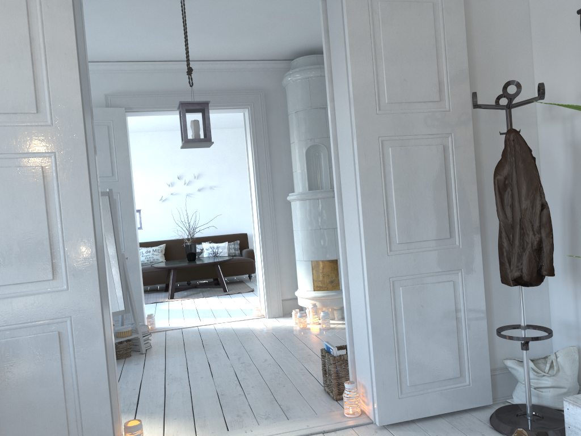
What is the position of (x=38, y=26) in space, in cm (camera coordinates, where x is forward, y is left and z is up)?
(216, 108, 86)

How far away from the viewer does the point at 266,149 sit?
5.52 metres

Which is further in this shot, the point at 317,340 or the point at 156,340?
the point at 156,340

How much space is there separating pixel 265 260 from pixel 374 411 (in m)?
3.03

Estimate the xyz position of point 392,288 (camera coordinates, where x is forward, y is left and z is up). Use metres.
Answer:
(2.57, -0.52, -0.31)

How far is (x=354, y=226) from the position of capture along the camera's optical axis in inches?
105

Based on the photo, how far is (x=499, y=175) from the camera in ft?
7.76

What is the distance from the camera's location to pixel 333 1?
8.79ft

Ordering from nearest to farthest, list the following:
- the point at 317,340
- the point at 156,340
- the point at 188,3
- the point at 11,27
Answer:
the point at 11,27
the point at 188,3
the point at 317,340
the point at 156,340

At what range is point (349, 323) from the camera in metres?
2.90

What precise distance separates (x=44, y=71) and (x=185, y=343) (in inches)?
123

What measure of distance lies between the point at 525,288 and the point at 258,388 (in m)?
1.77

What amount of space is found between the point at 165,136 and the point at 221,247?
2295 millimetres

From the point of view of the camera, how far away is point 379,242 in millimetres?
2551

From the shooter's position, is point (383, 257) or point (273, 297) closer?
point (383, 257)

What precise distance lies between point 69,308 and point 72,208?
437mm

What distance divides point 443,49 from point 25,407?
103 inches

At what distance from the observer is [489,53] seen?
9.15ft

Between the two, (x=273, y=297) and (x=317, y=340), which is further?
(x=273, y=297)

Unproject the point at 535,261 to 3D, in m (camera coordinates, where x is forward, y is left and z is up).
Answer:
(2.29, -1.12, -0.16)

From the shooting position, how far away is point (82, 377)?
222 centimetres

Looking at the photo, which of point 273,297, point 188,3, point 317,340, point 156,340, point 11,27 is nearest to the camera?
point 11,27

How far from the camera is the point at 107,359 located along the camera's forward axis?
7.65 ft
